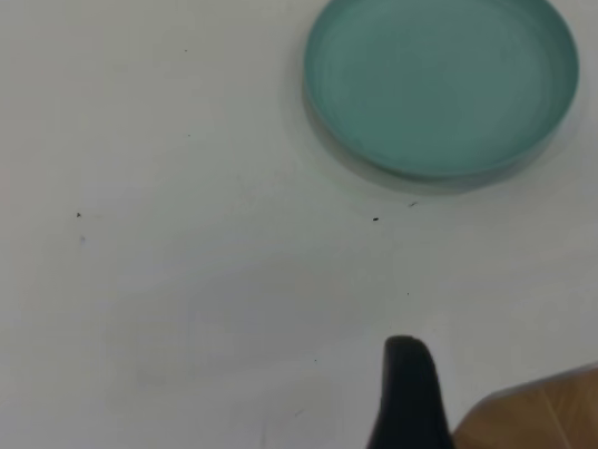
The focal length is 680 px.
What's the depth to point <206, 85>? roughly 53.4 centimetres
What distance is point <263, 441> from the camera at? roughly 41.2 centimetres
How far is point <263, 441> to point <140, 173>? roughly 21.3 centimetres
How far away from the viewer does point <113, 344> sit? roughly 44.5 centimetres
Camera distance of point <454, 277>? roughly 44.9 centimetres
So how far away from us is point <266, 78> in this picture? roughly 53.2 centimetres
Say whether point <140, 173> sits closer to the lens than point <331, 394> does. no
